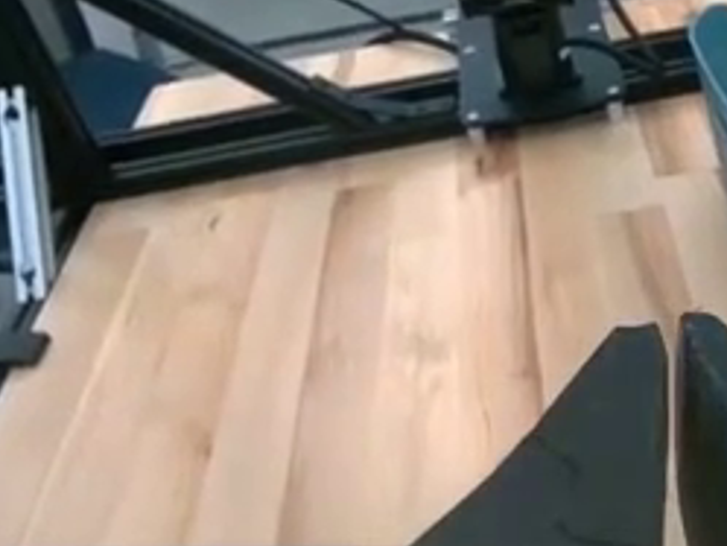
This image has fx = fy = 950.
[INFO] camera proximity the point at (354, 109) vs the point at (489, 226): point at (489, 226)
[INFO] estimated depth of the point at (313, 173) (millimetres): 748
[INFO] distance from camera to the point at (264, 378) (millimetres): 589
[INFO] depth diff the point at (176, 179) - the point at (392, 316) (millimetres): 186
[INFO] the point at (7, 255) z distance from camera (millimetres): 774
